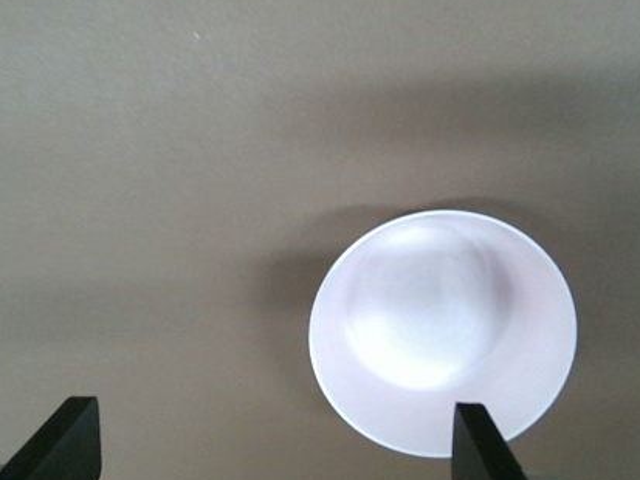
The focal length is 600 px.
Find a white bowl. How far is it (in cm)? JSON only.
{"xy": [445, 310], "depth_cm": 31.2}
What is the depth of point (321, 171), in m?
0.30
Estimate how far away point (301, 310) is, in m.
0.32
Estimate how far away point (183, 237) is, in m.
0.31
